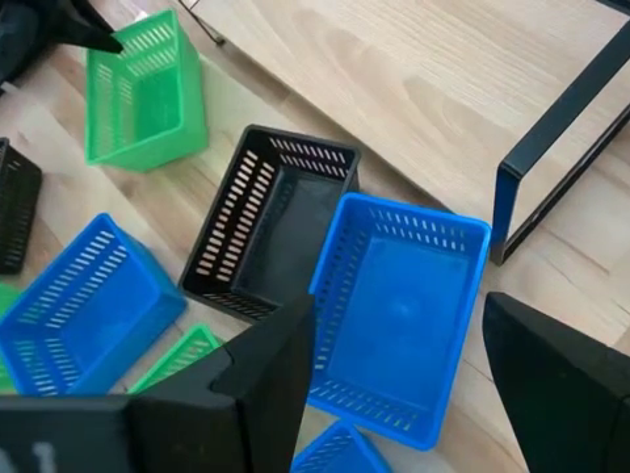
If the blue basket at pixel (99, 306) slid sideways at a constant speed, which way, left or right, would get it out of the photo later?
right

Which way should the camera pan to push the blue basket at pixel (99, 306) out of the frame as quickly as possible: right or left?
right

